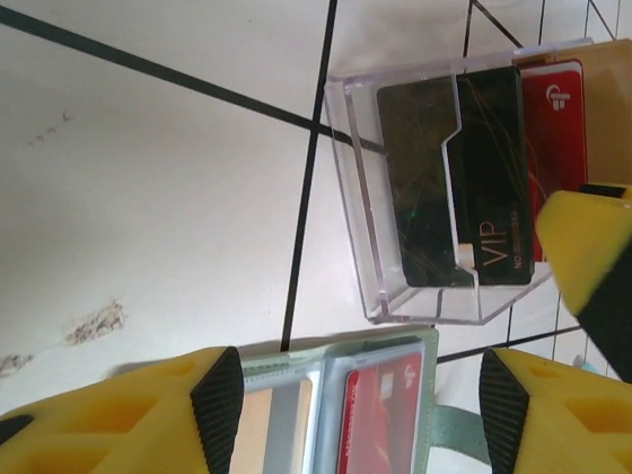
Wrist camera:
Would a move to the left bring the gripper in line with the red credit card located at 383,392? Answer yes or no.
No.
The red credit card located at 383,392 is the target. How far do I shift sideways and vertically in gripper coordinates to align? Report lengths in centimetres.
right by 1 / down by 8
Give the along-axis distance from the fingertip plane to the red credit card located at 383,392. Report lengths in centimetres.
7
